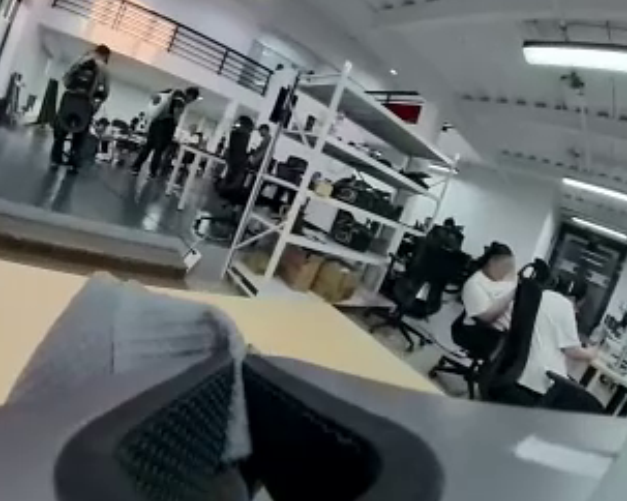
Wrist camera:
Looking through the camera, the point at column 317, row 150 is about 217.9 centimeters away.
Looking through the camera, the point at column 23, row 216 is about 154.4 centimeters away.
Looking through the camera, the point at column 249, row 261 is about 283.0 centimeters away.
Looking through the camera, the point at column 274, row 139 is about 253.5 centimeters away.
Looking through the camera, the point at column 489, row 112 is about 372.2 centimeters away.
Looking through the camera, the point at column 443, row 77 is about 352.6 centimeters away.
